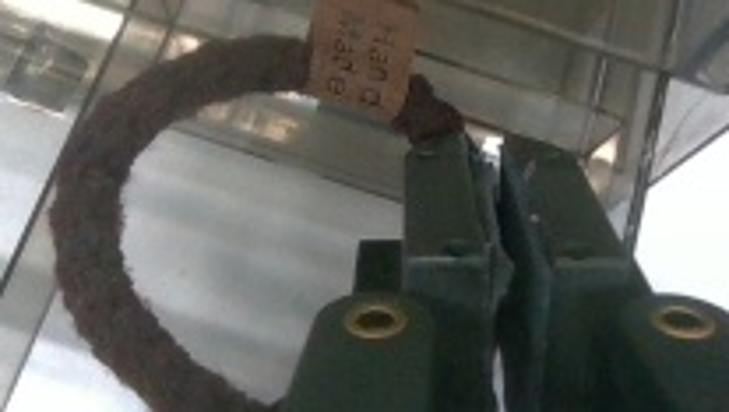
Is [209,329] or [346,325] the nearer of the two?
[346,325]

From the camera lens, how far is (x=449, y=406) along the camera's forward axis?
8.0 cm

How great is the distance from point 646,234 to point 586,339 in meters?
0.10

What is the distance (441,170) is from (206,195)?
0.08 metres

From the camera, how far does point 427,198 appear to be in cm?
8.7

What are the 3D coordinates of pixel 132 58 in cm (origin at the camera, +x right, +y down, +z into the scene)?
(-4.8, -3.1, 16.1)

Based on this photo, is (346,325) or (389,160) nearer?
(346,325)

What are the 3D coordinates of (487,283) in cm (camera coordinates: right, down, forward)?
(1.2, 0.8, 7.7)

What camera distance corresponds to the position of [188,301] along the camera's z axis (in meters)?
0.15

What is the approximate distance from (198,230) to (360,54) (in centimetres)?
7.2

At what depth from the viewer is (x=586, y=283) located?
0.247ft

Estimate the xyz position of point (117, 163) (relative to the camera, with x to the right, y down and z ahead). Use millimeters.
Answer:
(-29, -5, 92)

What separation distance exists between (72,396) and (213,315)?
0.093 feet

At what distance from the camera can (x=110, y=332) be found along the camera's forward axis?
0.09 meters

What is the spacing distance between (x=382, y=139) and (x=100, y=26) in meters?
0.06

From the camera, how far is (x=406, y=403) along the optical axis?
61 mm

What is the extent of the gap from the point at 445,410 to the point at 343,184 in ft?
0.28

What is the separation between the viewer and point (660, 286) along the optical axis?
0.527 ft

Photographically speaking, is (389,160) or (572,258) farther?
(389,160)

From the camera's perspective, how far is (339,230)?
0.518ft

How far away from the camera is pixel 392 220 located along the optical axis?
16.0 cm
